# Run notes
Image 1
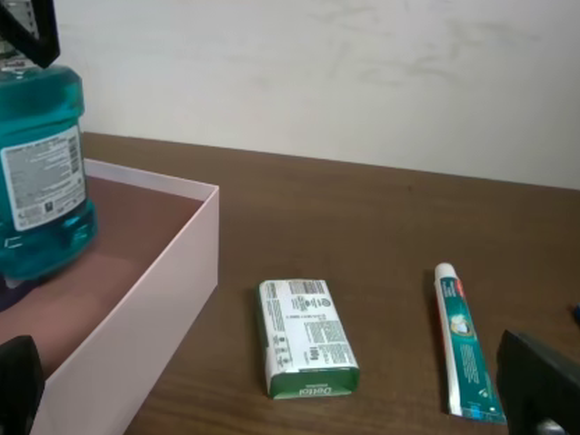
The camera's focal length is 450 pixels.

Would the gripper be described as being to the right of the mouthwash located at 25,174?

yes

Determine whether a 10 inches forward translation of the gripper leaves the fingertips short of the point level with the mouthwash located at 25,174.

no

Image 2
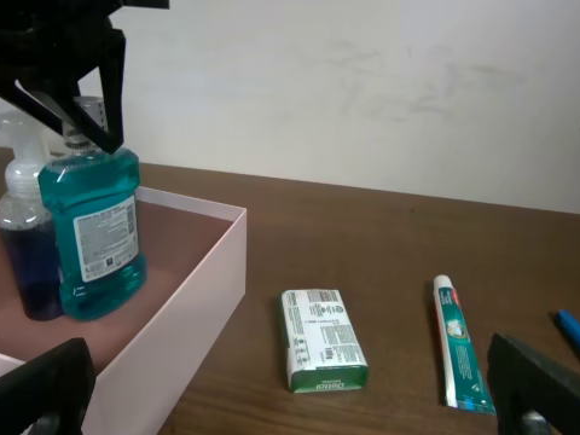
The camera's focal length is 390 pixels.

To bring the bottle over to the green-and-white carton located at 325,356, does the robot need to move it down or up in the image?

down

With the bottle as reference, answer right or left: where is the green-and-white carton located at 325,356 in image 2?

right

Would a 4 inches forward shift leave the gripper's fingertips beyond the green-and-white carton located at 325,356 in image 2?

no

